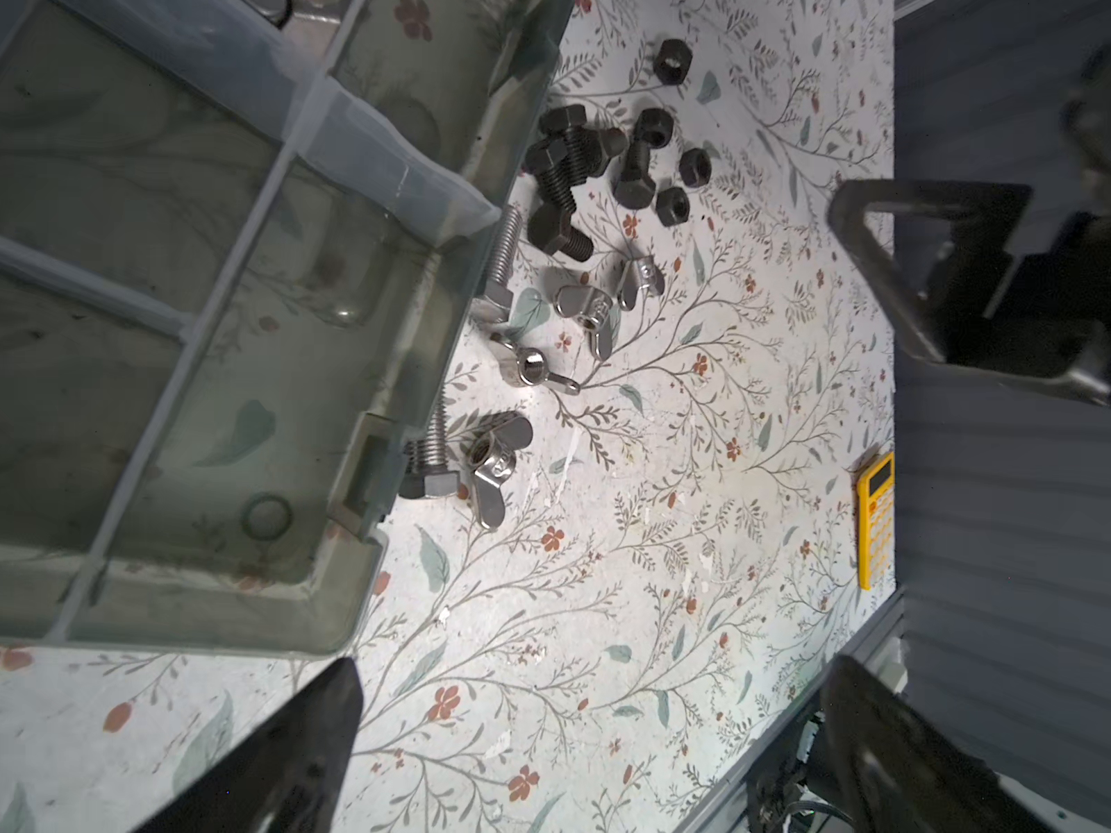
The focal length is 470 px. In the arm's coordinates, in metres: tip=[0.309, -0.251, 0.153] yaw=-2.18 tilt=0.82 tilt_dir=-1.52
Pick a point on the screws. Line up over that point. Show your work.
Screws: at (560, 230)
Where the gripper would land: (375, 547)
Gap right in the picture: about 0.078 m
Gap up in the picture: about 0.137 m
Picture right, in the arm's axes = (cos(yaw), sin(yaw)) = (cos(-2.18), sin(-2.18)) = (-0.572, -0.820)
Picture up, in the arm's axes = (-sin(yaw), cos(yaw)) = (0.820, -0.572)
Move = gap right * picture right + gap up * picture up = 0.078 * (-0.572, -0.820) + 0.137 * (0.820, -0.572) = (0.068, -0.142) m
New position = tip + move = (0.309, -0.251) + (0.068, -0.142) = (0.377, -0.393) m
Distance to move = sqrt(0.068^2 + (-0.142)^2) = 0.157 m
Lined up to begin with (within 0.02 m)? 0.157 >= 0.02, so no
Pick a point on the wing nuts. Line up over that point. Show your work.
Wing nuts: at (592, 310)
Where the gripper would land: (375, 547)
Gap right in the picture: about 0.104 m
Gap up in the picture: about 0.106 m
Picture right, in the arm's axes = (cos(yaw), sin(yaw)) = (cos(-2.18), sin(-2.18)) = (-0.572, -0.820)
Picture up, in the arm's axes = (-sin(yaw), cos(yaw)) = (0.820, -0.572)
Move = gap right * picture right + gap up * picture up = 0.104 * (-0.572, -0.820) + 0.106 * (0.820, -0.572) = (0.027, -0.146) m
New position = tip + move = (0.309, -0.251) + (0.027, -0.146) = (0.336, -0.397) m
Distance to move = sqrt(0.027^2 + (-0.146)^2) = 0.148 m
Lined up to begin with (within 0.02 m)? 0.148 >= 0.02, so no
